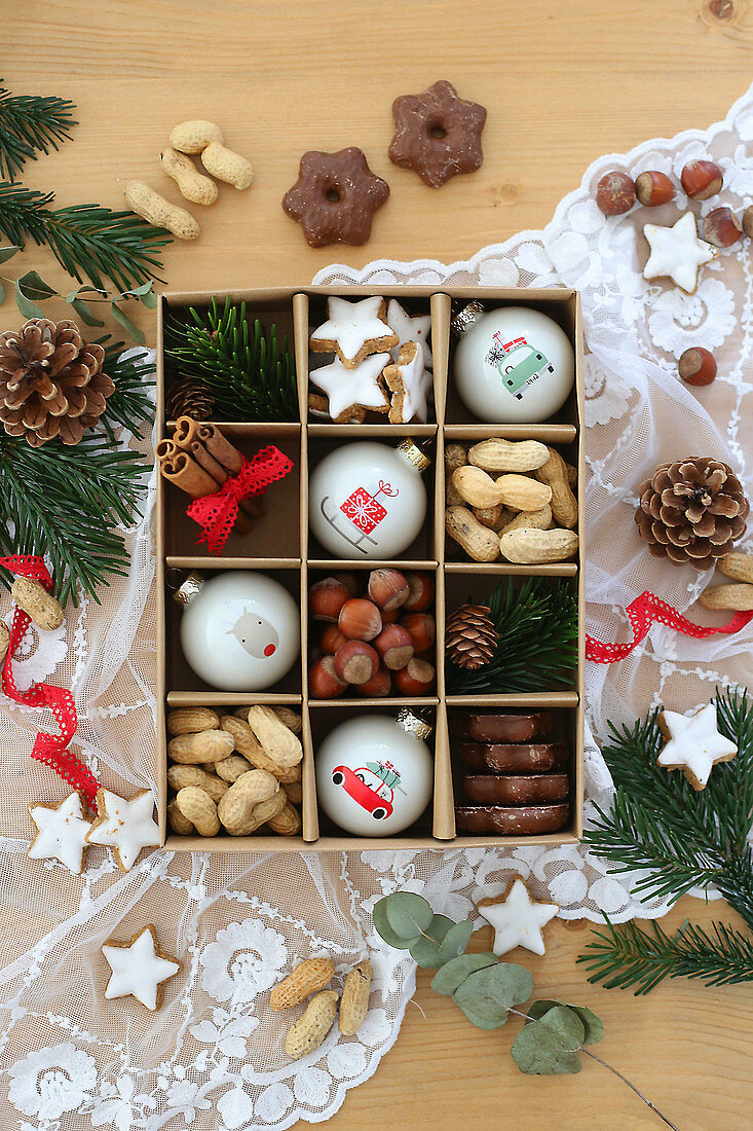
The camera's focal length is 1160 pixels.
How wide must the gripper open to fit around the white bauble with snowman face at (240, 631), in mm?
59 mm
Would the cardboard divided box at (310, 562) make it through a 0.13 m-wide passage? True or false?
False
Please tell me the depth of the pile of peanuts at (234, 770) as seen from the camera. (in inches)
About 22.8 in.
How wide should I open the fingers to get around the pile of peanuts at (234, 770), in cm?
It's about 6.6 cm across.
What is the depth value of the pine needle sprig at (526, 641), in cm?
Somewhere near 59.8 cm.
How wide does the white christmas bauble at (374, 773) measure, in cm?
Something like 6.0 cm.
